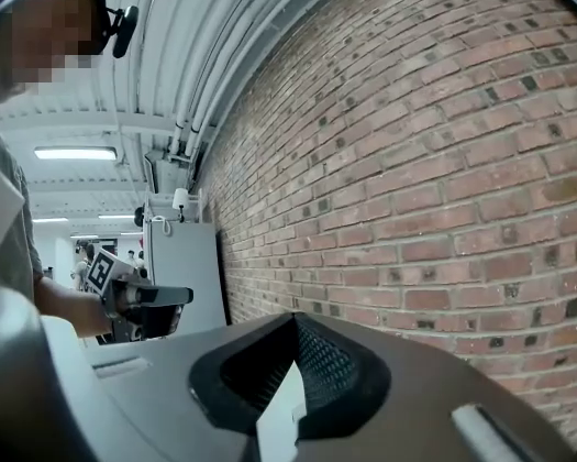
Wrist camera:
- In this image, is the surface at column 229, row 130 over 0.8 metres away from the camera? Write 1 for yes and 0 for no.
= 1
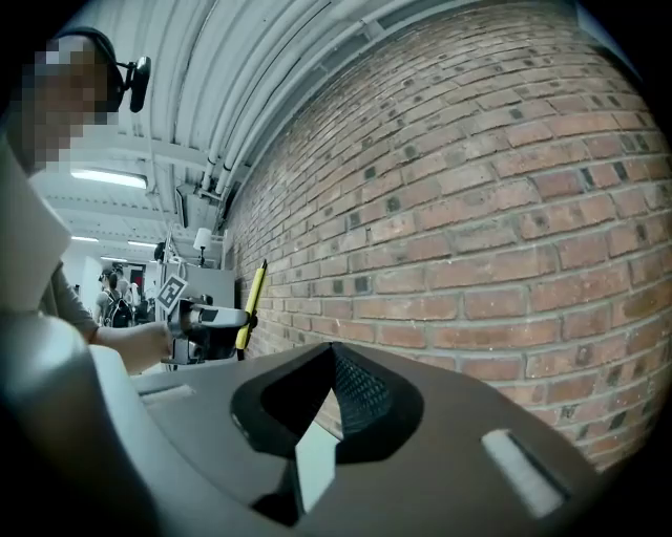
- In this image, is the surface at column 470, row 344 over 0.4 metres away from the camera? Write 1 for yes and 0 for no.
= 0
